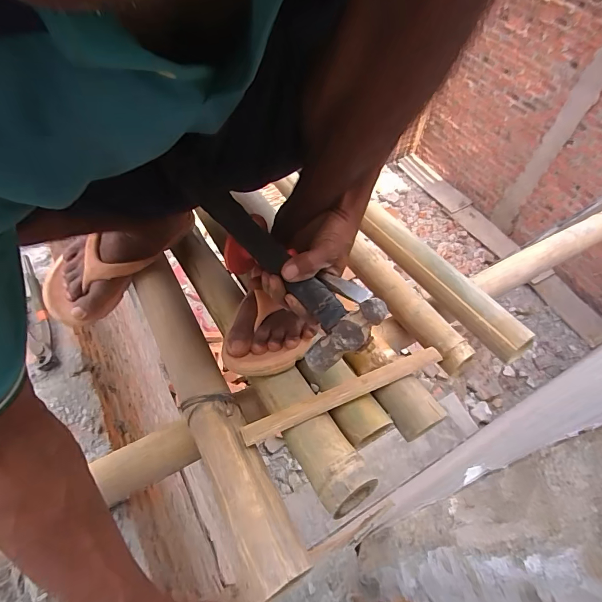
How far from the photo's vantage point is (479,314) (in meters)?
0.546

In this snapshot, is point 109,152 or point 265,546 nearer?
point 109,152

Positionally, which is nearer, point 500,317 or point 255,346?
point 255,346

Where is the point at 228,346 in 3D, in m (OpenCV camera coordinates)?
(-0.090, 0.057, 0.462)

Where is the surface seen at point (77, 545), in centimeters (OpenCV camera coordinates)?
(-19.0, 20.7, 31.8)

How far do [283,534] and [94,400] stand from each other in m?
0.347

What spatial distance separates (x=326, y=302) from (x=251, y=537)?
23.8 cm

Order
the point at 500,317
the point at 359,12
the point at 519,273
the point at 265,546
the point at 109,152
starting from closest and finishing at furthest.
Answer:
the point at 359,12 → the point at 109,152 → the point at 265,546 → the point at 500,317 → the point at 519,273

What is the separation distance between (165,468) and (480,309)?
477 millimetres

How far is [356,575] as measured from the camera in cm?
48.3

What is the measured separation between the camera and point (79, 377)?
560 millimetres

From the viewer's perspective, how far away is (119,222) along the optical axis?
477 mm

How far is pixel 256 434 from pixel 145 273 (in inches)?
11.72

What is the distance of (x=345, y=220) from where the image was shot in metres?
0.432

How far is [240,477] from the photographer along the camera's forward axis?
38.5 cm

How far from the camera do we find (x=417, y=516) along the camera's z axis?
1.168 feet

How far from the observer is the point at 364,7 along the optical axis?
23.0 cm

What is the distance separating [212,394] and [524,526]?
1.099ft

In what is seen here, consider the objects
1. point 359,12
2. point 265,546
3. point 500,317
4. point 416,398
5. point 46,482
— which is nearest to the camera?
point 359,12

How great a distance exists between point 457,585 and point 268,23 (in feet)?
1.327

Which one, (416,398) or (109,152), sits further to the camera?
(416,398)

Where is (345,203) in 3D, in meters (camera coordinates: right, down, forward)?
(0.052, -0.113, 0.434)

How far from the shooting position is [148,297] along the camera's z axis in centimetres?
53.3
